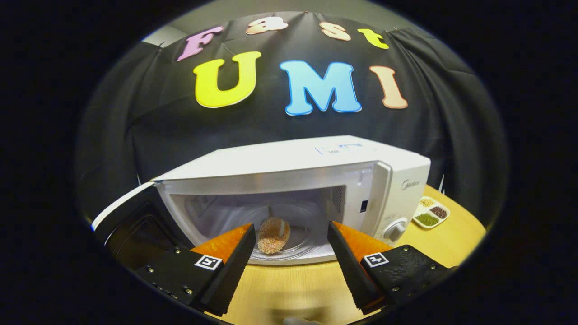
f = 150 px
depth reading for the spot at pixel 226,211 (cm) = 33.5
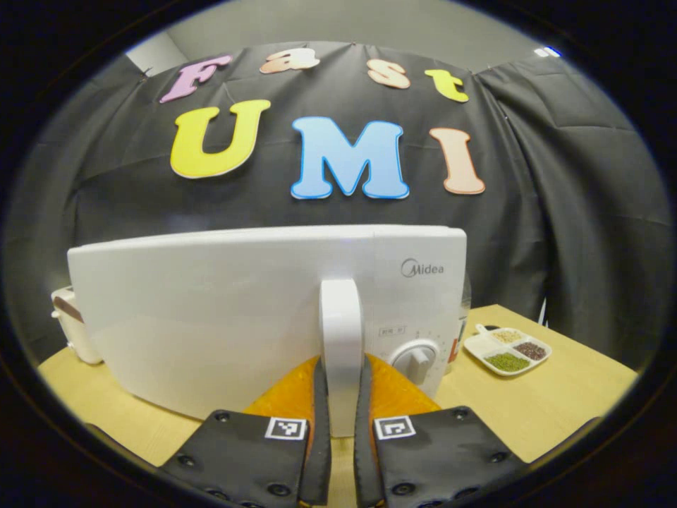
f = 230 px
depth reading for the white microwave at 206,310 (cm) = 13.5
